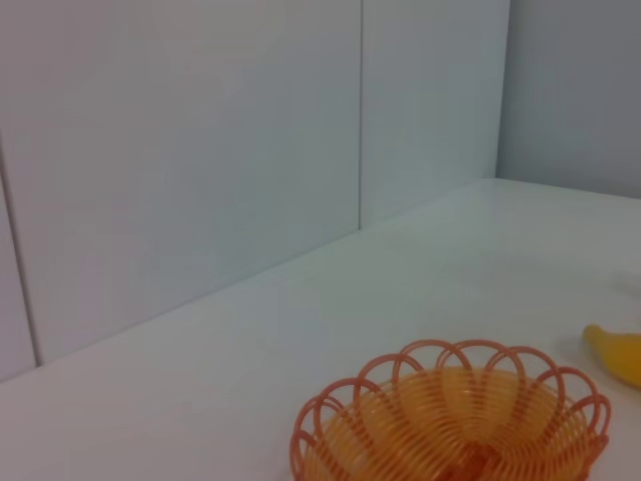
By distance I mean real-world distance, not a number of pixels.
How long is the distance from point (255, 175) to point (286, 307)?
0.411 feet

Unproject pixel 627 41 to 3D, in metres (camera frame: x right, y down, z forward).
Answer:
(0.413, -0.266, 0.811)

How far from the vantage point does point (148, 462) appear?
1.129 ft

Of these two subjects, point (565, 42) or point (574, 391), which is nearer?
point (574, 391)

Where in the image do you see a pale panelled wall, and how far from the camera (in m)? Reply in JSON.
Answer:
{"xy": [200, 151], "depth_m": 0.504}

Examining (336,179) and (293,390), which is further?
(336,179)

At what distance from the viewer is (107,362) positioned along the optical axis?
1.466ft

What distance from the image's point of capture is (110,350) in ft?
1.517

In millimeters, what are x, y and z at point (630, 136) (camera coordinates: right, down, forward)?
(430, -145, 838)

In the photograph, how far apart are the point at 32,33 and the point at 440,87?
52.1 cm

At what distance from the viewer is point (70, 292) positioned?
44.6cm

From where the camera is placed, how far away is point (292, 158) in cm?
59.2

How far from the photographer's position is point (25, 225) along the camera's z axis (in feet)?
1.341

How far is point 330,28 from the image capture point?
0.592 meters

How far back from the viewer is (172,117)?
0.476 metres

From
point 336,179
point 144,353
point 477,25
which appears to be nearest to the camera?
point 144,353

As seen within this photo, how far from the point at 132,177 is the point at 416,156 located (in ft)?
1.352

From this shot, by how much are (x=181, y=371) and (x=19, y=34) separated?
242mm
